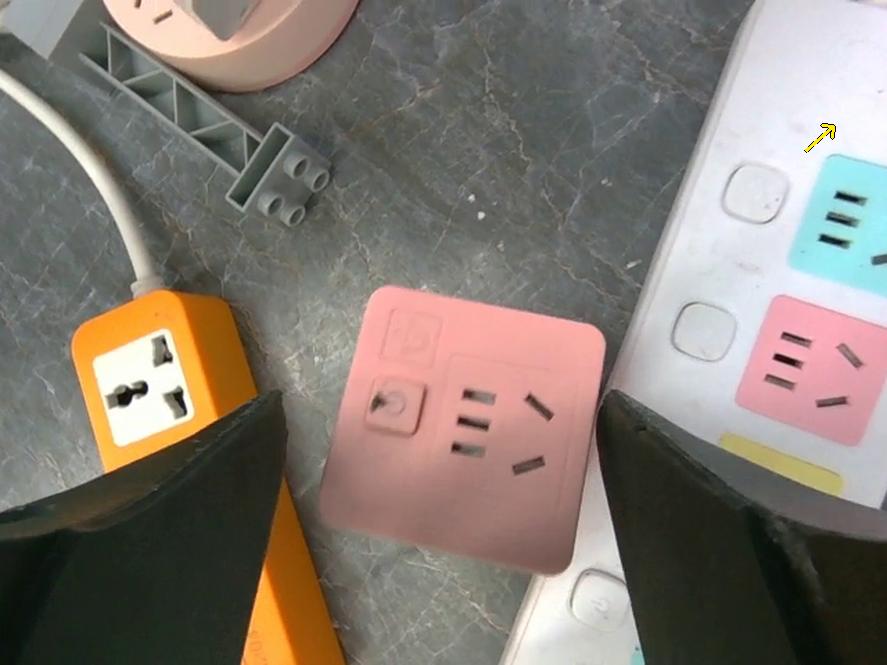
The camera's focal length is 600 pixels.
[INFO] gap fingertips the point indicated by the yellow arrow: 13.3 centimeters
